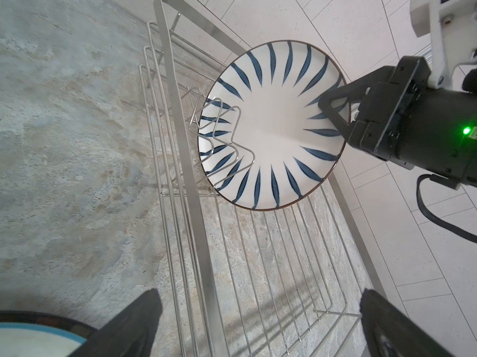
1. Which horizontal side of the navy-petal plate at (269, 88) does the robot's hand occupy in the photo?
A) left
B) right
A
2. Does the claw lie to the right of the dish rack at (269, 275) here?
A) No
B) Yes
A
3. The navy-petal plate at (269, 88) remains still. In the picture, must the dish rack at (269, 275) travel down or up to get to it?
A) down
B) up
B
